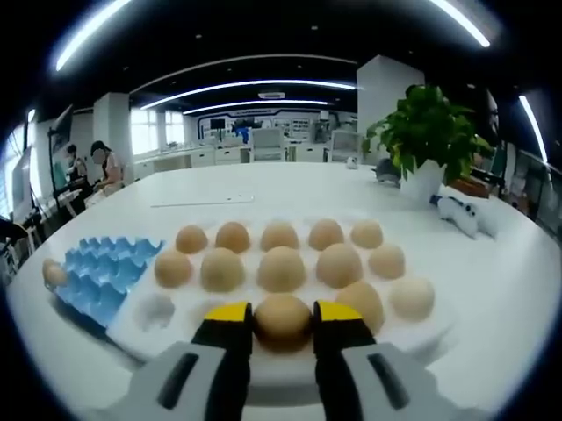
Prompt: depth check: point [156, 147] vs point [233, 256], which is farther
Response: Point [156, 147] is more distant.

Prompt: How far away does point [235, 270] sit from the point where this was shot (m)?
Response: Its depth is about 0.15m.

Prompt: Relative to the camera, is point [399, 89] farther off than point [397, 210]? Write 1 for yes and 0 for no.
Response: 1

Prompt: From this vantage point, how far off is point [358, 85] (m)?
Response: The camera is 2.81m from point [358, 85].

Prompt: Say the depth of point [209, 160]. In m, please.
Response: Close to 2.41m.

